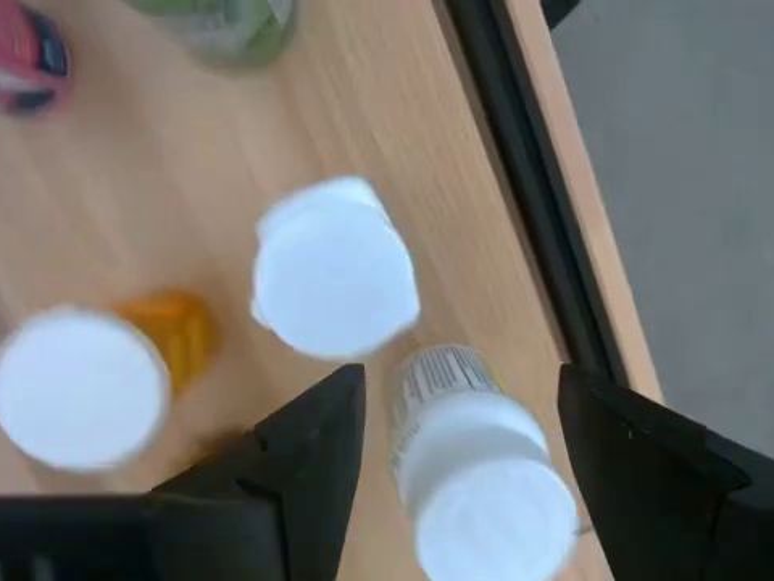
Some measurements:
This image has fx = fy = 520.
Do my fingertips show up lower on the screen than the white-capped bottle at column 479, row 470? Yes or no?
No.
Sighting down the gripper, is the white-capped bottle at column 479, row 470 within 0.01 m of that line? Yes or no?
No.
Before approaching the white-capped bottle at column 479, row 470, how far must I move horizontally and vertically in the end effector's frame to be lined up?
Right: 0.004 m and down: 0.031 m.
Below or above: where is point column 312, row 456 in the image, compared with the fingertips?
Below.
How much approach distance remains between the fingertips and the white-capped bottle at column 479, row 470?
Roughly 0.011 m.
